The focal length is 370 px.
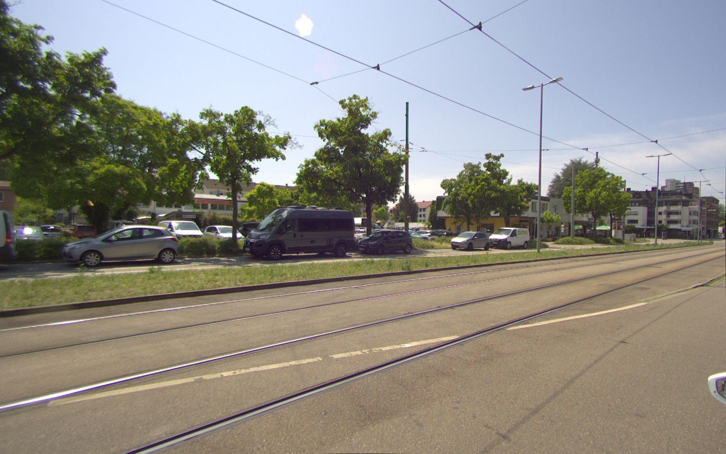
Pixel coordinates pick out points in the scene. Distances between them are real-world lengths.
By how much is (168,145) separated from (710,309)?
146ft

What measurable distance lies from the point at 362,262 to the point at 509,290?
520cm

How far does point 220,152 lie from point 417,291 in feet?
44.9

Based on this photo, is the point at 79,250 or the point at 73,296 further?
the point at 79,250

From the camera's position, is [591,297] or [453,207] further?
[453,207]

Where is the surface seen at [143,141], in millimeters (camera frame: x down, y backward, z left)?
(-7848, -34357, 20542)

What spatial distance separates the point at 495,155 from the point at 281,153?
2715cm

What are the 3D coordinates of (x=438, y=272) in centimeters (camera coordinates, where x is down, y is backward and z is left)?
(140, -1278, -250)

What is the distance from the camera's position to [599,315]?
22.2 feet

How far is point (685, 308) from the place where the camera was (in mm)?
7499

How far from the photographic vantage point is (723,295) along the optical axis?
922 centimetres

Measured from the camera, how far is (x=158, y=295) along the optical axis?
292 inches

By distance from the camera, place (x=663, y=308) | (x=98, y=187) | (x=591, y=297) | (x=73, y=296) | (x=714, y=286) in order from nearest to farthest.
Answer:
(x=73, y=296) < (x=663, y=308) < (x=591, y=297) < (x=714, y=286) < (x=98, y=187)

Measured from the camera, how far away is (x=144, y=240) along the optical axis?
14679 mm

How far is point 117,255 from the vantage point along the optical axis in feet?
46.4

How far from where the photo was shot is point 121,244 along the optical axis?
14.1 meters

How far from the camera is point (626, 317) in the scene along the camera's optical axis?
21.7 ft

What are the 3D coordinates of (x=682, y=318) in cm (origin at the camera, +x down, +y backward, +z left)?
(151, -657, -559)

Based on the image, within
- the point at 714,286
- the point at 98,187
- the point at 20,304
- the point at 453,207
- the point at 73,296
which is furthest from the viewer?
the point at 453,207

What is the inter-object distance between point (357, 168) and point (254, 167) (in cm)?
784

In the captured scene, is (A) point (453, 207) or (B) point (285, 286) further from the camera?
(A) point (453, 207)

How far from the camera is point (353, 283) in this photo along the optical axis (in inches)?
393

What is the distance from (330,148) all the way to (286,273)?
17.9 meters
